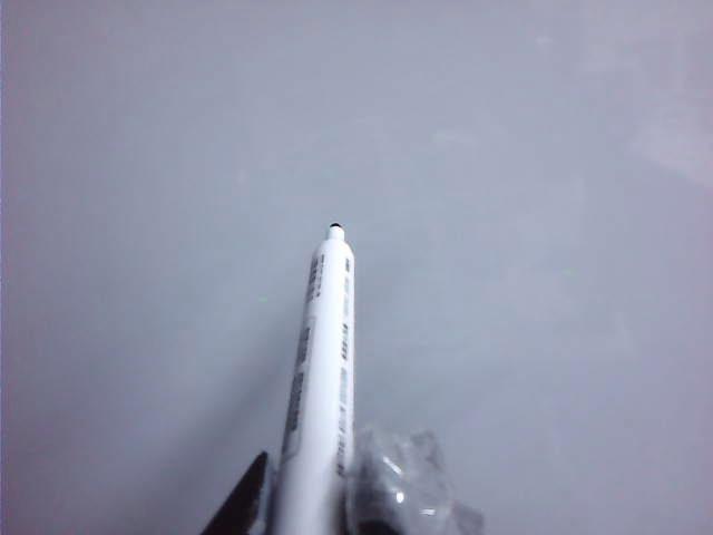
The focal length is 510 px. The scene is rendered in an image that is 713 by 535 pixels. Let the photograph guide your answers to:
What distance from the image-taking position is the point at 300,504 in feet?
0.288

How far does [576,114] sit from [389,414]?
23.0 centimetres

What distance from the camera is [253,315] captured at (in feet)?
1.191

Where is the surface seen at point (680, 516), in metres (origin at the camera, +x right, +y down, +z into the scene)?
(0.213, 0.168, 0.339)

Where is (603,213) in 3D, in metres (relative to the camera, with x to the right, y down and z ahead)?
(0.133, -0.029, 0.282)

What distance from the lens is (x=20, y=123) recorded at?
35.0 centimetres

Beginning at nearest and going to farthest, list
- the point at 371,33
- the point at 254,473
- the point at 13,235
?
1. the point at 254,473
2. the point at 371,33
3. the point at 13,235

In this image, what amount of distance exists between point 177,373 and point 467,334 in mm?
225

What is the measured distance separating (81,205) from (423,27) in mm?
264

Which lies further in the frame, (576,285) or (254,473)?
(576,285)

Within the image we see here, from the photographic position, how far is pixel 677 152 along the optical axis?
26.2 centimetres

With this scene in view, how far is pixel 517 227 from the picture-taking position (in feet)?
0.973

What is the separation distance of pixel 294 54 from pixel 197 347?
0.728 ft

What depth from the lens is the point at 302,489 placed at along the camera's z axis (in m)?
0.090

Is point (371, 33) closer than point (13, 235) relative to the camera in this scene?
Yes

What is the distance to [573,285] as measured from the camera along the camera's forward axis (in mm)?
300

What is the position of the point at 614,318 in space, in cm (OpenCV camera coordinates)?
(14.9, 3.1, 30.1)

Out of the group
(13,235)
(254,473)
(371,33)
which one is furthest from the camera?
(13,235)

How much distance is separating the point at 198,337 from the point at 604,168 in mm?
294

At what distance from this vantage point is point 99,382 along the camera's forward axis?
1.341 feet

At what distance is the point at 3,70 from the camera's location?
13.31 inches

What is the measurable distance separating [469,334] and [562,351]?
5.7cm

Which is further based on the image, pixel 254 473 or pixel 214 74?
pixel 214 74
